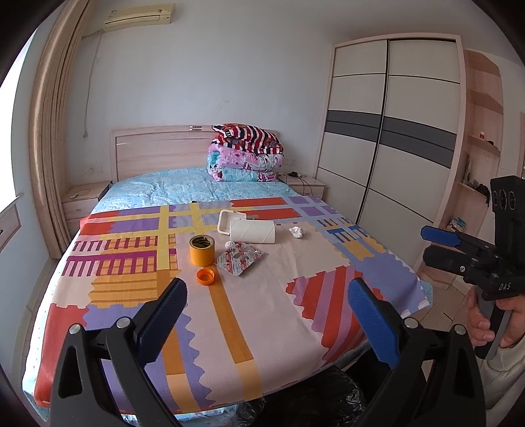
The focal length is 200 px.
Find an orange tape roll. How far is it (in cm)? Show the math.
Position in the image: (202, 250)
Opposite edges: (189, 250), (215, 250)
Apparent size = 215 - 189 = 26 px
Actual size ~ 4.2 cm
Depth = focal length * actual size / apparent size = 200 * 4.2 / 26 = 32.3 cm
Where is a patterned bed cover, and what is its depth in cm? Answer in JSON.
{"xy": [262, 312], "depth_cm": 25.2}
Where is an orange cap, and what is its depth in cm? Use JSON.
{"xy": [205, 277], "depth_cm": 29.2}
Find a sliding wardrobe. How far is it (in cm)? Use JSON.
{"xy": [394, 138], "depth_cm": 134.5}
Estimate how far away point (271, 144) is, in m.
1.589
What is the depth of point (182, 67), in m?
1.248
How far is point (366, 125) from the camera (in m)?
1.576
